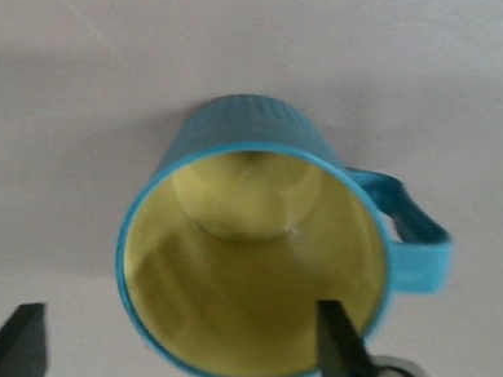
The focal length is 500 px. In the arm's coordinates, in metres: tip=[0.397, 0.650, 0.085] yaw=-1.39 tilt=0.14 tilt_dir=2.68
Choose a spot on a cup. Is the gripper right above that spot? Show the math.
Cup: pixel (250, 226)
Where the gripper would land: (202, 223)
Gap right in the image: about 0.022 m
Gap up in the image: about -0.002 m
Image right, in the arm's axes = (cos(yaw), sin(yaw)) = (cos(-1.39), sin(-1.39)) = (0.180, -0.984)
Image up, in the arm's axes = (-sin(yaw), cos(yaw)) = (0.984, 0.180)
Move = gap right * image right + gap up * image up = 0.022 * (0.180, -0.984) + (-0.002) * (0.984, 0.180) = (0.002, -0.022) m
New position = tip + move = (0.397, 0.650) + (0.002, -0.022) = (0.399, 0.628) m
Length of the move = sqrt(0.002^2 + (-0.022)^2) = 0.022 m
Lined up (within 0.02 m)? 0.022 >= 0.02, so no
